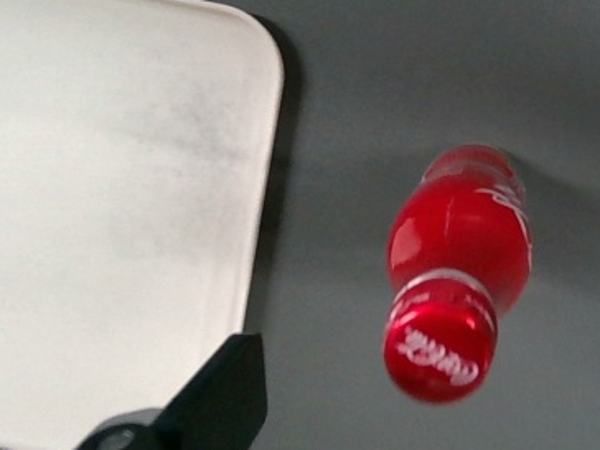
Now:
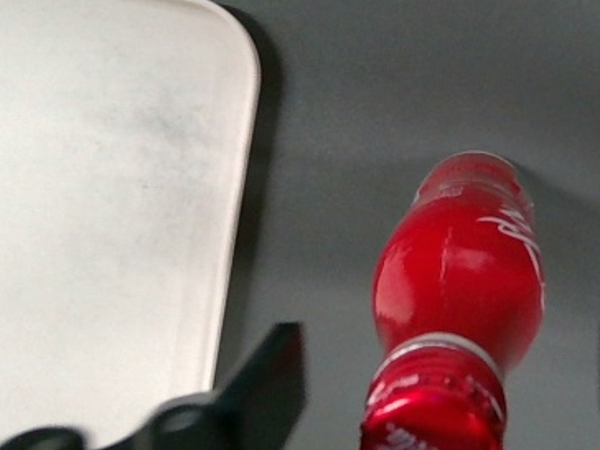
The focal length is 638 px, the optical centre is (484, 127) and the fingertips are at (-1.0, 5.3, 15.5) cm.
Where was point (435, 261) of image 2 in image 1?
[440, 220]
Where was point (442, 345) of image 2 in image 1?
[446, 277]
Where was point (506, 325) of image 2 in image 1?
[499, 271]
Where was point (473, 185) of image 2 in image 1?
[472, 167]
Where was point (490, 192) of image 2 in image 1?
[486, 172]
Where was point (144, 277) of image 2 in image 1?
[177, 256]
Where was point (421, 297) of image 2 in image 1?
[429, 245]
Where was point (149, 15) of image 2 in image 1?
[182, 22]
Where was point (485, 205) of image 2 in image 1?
[482, 181]
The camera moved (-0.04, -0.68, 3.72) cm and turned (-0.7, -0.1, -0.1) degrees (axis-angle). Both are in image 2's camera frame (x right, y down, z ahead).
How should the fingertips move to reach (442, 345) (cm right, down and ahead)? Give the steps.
In image 1: (446, 277)
Lens distortion: small
With the camera's turn undone = (446, 277) rotated by (0.7, 0.1, 0.1) degrees = (447, 269)
Parallax in y = 269 - 345 = -76 px
Pixels from centre = 269 - 127 = 142 px
Depth = (focal length * move down - pixels from centre * move ahead) / parallax = (638 * (-0.68) - 142 * 3.72) / (-76) = (-433.84 - 528.24) / (-76) = -962.08 / (-76) = 12.7 cm
Right of the camera = (x - centre x) * depth / focal length = (442 - 484) * 12.7 / 638 = -0.8 cm
Down from the camera = (y - centre y) * depth / focal length = (345 - 127) * 12.7 / 638 = 4.3 cm
From the fingertips = (right, down, depth) - fingertips = (-0.8, 4.3, 12.7) - (-1.0, 5.3, 15.5) = (0.2, -1.0, -2.8) cm
If I closed now, would that point be between the fingertips? maybe
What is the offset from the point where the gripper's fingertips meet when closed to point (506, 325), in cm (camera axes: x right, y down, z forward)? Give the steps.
In image 1: (499, 271)
Lens distortion: small
With the camera's turn undone = (499, 271) rotated by (0.7, 0.1, 0.1) degrees = (500, 263)
Parallax in y = 263 - 325 = -62 px
Pixels from centre = 263 - 127 = 136 px
Depth = (focal length * move down - pixels from centre * move ahead) / parallax = (638 * (-0.68) - 136 * 3.72) / (-62) = (-433.84 - 505.92) / (-62) = -939.76 / (-62) = 15.2 cm
Right of the camera = (x - centre x) * depth / focal length = (506 - 484) * 15.2 / 638 = 0.5 cm
Down from the camera = (y - centre y) * depth / focal length = (325 - 127) * 15.2 / 638 = 4.7 cm
From the fingertips = (right, down, depth) - fingertips = (0.5, 4.7, 15.2) - (-1.0, 5.3, 15.5) = (1.5, -0.6, -0.3) cm
If I closed now, would that point be between the fingertips? yes
